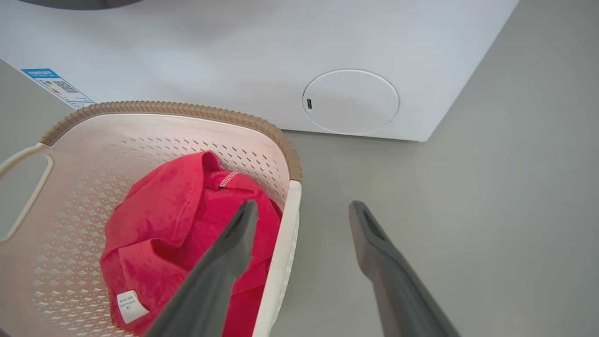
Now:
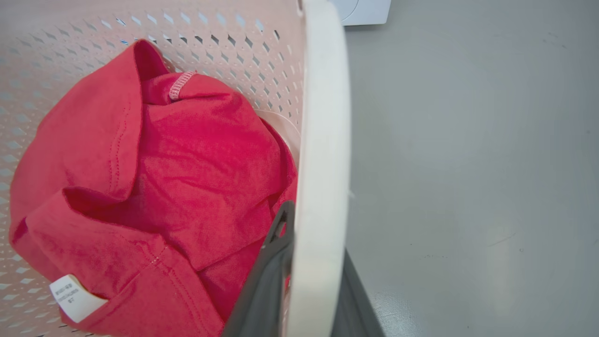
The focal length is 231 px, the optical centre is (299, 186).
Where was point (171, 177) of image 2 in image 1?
moved
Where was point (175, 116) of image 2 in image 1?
moved
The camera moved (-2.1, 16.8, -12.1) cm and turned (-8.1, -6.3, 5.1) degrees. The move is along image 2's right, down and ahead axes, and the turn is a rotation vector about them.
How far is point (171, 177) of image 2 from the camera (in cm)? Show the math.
Match in image 1: it moved, so can't triangulate
Depth by eye ≈ 15.7 cm
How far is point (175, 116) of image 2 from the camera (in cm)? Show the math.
Match in image 1: it moved, so can't triangulate
Depth by eye ≈ 15.7 cm
